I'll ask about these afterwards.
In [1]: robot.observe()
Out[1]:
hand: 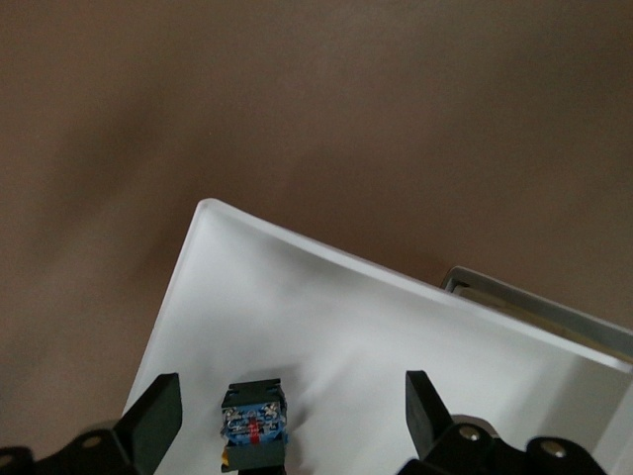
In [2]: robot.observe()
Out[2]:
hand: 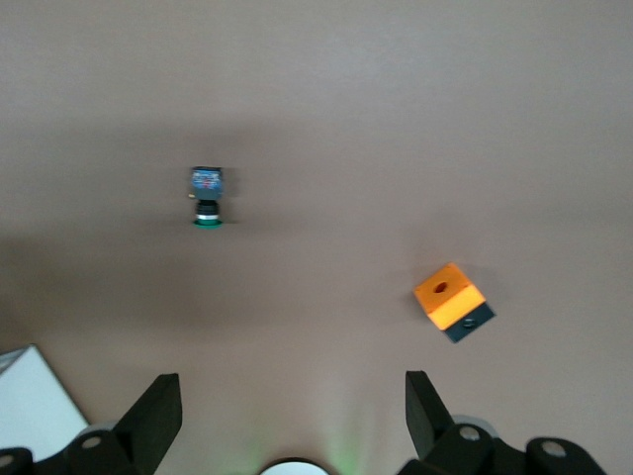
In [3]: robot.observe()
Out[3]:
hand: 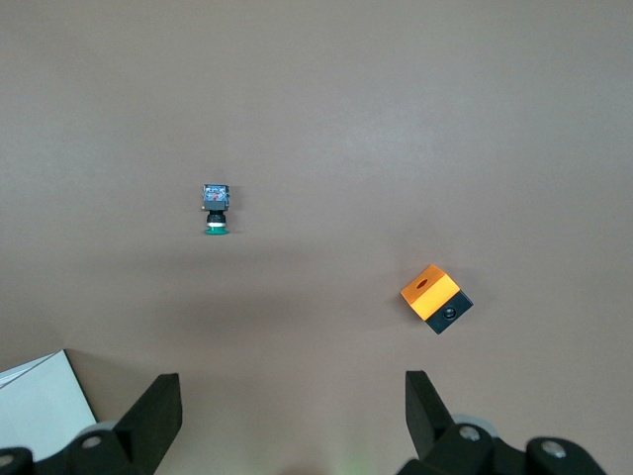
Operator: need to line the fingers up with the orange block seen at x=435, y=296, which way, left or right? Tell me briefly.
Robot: Right, no doubt.
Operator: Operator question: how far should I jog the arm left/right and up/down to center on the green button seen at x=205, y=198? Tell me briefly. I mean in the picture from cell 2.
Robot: The move is 13.1 centimetres left and 7.3 centimetres up.
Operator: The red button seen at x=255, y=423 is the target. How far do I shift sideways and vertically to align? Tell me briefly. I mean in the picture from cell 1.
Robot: Shift it 2.6 centimetres left and 5.3 centimetres down.
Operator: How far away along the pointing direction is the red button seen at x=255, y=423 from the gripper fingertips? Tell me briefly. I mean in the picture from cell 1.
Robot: 5.0 centimetres forward.
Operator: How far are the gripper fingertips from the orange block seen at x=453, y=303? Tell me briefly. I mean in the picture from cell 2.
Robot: 40.0 centimetres.
